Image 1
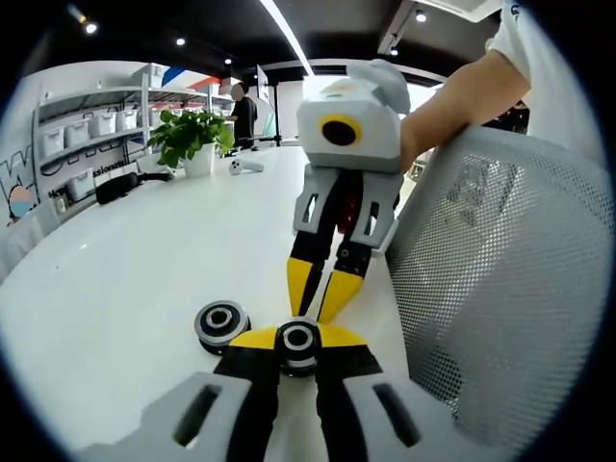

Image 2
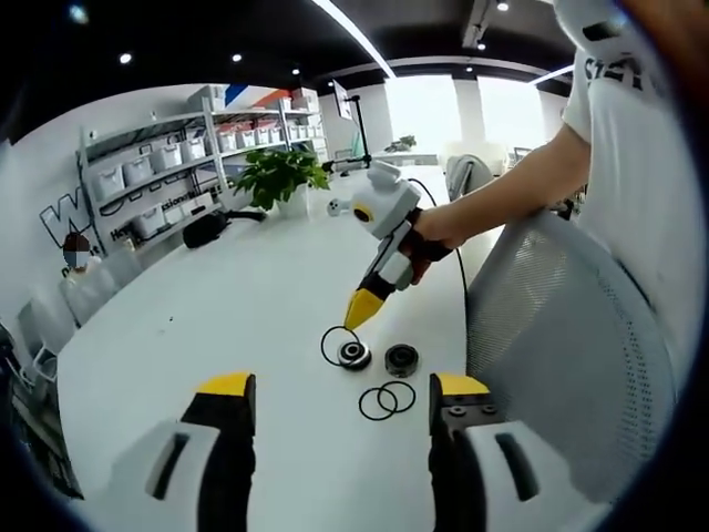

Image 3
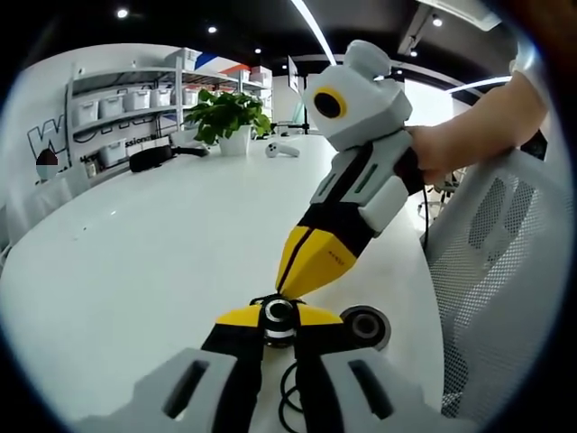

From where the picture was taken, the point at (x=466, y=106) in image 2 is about 3960 millimetres away.
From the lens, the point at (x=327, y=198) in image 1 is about 160 millimetres away.
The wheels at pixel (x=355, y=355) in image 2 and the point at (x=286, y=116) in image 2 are 4459 millimetres apart.
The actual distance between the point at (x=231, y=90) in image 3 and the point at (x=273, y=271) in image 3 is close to 4306 millimetres.
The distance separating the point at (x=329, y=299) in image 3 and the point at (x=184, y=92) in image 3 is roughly 2934 millimetres.
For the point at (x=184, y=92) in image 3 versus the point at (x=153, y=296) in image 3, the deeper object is the point at (x=184, y=92) in image 3.
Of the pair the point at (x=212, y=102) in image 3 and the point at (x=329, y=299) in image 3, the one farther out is the point at (x=212, y=102) in image 3.
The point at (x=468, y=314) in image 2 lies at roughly 360 millimetres from the camera.
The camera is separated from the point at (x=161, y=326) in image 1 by 134 millimetres.
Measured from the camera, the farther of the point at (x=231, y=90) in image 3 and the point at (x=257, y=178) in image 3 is the point at (x=231, y=90) in image 3.
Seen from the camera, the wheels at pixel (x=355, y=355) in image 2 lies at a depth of 281 millimetres.
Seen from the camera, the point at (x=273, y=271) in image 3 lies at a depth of 185 millimetres.
